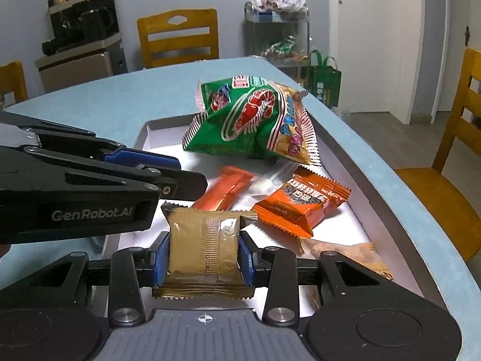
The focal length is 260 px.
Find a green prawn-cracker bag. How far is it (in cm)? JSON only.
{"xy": [249, 120], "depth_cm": 23.0}
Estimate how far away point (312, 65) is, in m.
1.438
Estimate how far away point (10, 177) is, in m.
0.074
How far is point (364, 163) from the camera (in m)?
0.260
